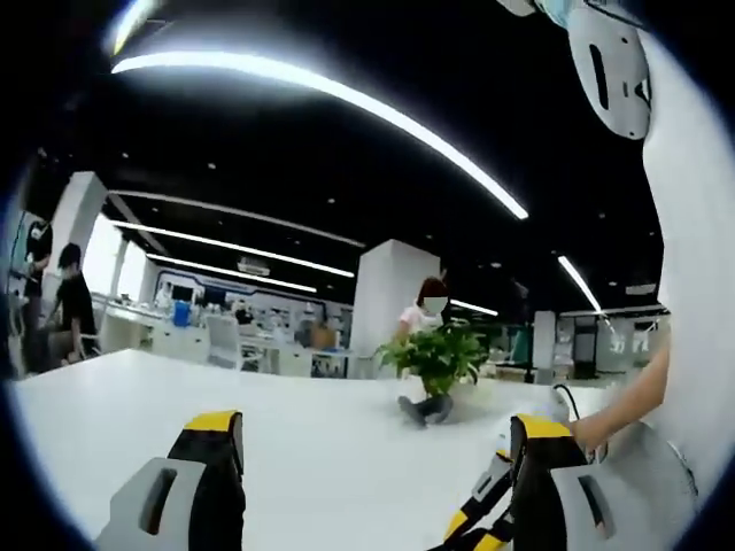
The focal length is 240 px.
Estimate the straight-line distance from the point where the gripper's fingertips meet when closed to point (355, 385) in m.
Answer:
1.073

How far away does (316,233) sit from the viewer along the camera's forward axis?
363.2cm

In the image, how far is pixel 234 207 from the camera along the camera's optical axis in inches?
112.83

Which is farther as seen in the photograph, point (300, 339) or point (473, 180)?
point (300, 339)

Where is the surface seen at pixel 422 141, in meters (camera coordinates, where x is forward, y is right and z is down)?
(1.837, 0.377, -1.384)

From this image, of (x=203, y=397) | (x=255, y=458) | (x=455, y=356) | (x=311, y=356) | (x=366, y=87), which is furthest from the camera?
(x=311, y=356)

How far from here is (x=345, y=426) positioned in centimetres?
56.1

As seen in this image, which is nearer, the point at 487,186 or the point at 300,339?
the point at 487,186

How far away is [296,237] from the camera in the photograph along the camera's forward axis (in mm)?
3970

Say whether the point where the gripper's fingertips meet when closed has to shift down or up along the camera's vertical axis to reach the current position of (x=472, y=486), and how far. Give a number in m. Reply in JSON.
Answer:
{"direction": "down", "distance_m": 0.266}

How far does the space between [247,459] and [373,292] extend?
3.314 meters

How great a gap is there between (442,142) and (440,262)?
253.0 centimetres

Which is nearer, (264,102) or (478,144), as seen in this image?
(264,102)

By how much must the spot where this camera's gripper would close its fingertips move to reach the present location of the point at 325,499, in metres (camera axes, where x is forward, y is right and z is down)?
(0.119, -0.073, 0.234)

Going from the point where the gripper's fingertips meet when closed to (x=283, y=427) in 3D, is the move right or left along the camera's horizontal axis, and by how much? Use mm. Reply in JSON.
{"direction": "left", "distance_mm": 226}

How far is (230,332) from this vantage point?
1.788m

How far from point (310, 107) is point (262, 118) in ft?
1.544

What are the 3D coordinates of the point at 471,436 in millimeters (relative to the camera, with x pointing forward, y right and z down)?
(522, 237, 364)

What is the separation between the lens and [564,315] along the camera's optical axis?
173.06 inches

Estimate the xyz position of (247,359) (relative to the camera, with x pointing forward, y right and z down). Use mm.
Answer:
(2238, -1402, 675)

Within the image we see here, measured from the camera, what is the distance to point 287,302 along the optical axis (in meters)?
4.758

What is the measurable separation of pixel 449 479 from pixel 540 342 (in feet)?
19.053

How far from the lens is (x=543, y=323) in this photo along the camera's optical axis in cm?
477.7

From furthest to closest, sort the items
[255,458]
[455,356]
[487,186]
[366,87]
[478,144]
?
[487,186]
[478,144]
[366,87]
[455,356]
[255,458]

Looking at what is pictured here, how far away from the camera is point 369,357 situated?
3.085 m

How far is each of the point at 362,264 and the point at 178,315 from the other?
9.918 feet

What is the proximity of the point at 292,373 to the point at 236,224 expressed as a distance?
2682 millimetres
